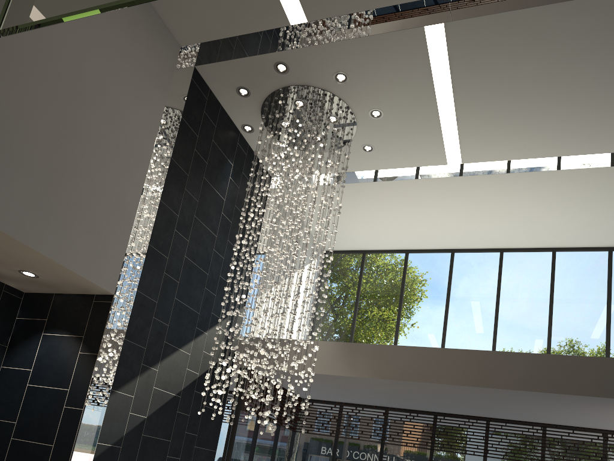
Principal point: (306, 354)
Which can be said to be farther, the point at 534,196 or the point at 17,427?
the point at 534,196

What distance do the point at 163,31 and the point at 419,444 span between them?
7005 mm

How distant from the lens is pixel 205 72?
6.42 metres

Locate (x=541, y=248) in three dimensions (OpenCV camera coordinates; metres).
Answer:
(4.18, -1.90, 9.20)

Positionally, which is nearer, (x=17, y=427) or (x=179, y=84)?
(x=17, y=427)

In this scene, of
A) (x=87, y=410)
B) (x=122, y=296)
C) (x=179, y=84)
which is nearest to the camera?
(x=87, y=410)

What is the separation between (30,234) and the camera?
14.4 ft

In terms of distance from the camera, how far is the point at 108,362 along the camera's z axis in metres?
5.33

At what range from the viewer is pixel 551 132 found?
6443 millimetres

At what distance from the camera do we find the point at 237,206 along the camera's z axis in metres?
7.49

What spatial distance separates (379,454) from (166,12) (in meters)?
7.12

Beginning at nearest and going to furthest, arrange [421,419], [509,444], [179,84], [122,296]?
1. [122,296]
2. [179,84]
3. [509,444]
4. [421,419]

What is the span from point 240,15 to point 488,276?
6.00 meters

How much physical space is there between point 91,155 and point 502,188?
5.72m

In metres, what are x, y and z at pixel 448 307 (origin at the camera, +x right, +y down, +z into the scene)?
(2.59, -0.87, 9.49)

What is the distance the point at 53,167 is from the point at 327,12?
318 centimetres

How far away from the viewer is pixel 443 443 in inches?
349

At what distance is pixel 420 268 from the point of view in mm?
9925

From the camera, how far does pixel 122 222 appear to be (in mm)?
5394

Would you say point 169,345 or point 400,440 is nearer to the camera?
point 169,345

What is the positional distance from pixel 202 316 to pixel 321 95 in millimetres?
3171

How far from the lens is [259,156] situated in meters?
7.95

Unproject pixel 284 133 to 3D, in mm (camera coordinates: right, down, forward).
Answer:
(-318, -3122, 7303)
